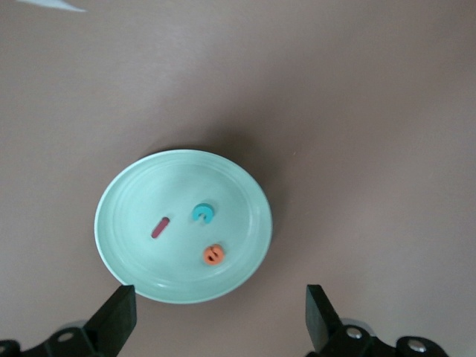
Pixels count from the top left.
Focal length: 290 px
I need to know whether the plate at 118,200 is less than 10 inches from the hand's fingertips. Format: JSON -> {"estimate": true}
